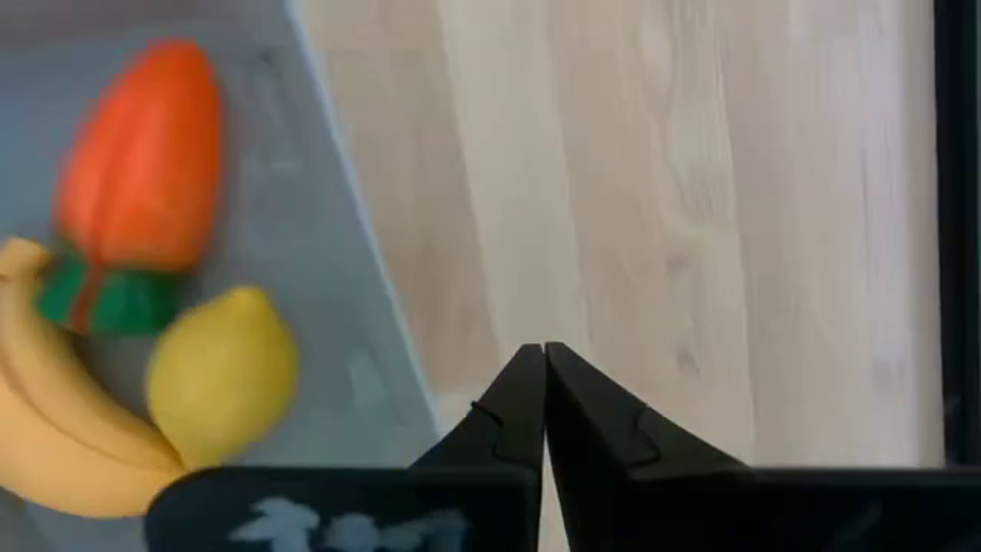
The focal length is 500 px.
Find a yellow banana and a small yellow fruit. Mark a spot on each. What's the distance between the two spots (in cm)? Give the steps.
Yellow banana: pixel (54, 437), depth ≈ 12.4 cm
Small yellow fruit: pixel (223, 376), depth ≈ 13.4 cm
Difference in the image plane ≈ 4.0 cm
Depth difference = 13.4 - 12.4 = 1.0 cm
Straight-line distance = √(difference in the image plane² + depth difference²) = √(4.0² + 1.0²) = 4.1 cm
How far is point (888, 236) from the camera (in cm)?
28.8
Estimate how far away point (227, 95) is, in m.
0.169
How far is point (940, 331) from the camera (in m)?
0.311
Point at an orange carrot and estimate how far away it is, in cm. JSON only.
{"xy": [146, 146], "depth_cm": 13.3}
